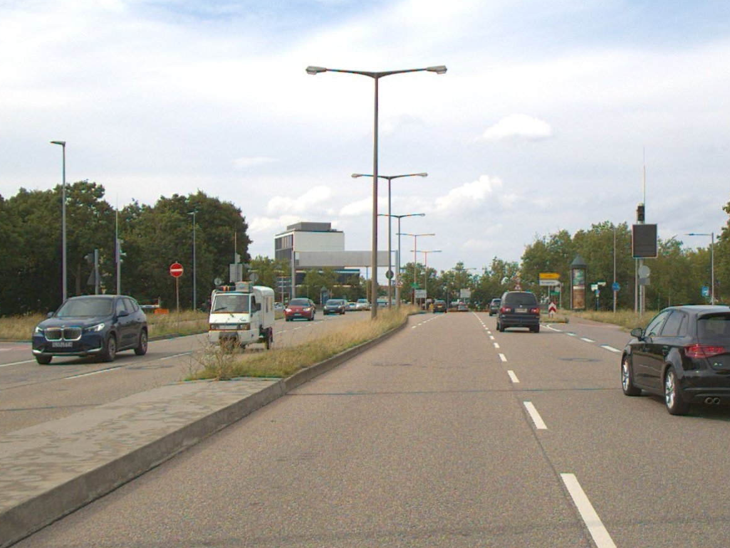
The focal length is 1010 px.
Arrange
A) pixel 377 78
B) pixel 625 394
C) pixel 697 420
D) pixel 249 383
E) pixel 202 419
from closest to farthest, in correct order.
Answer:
pixel 202 419
pixel 697 420
pixel 249 383
pixel 625 394
pixel 377 78

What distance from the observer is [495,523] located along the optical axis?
22.1ft

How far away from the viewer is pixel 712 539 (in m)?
6.40

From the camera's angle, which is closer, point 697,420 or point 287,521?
point 287,521

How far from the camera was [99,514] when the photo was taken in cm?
706

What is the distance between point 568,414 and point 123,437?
6112mm

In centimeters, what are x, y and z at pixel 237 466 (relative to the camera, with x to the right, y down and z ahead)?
(-112, 161, 901)

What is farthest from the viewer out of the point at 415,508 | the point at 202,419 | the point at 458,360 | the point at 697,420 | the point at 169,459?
the point at 458,360

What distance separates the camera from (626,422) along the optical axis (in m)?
12.2

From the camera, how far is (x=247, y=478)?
842cm

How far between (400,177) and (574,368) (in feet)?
180

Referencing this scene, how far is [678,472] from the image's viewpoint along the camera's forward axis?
8.65 m

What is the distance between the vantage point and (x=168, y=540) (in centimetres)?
636

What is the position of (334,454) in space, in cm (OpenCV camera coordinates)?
(-28, 164, 966)

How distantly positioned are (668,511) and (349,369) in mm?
13590

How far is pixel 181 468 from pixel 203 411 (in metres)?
2.31

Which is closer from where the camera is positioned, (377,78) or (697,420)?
(697,420)

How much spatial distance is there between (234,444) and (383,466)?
1939mm

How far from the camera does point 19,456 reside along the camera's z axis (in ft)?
26.8

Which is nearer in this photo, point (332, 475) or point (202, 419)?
point (332, 475)

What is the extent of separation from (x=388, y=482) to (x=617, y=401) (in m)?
7.38

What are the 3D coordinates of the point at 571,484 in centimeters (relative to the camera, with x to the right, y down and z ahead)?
(166, 161, 800)

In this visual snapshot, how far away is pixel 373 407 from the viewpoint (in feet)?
44.5
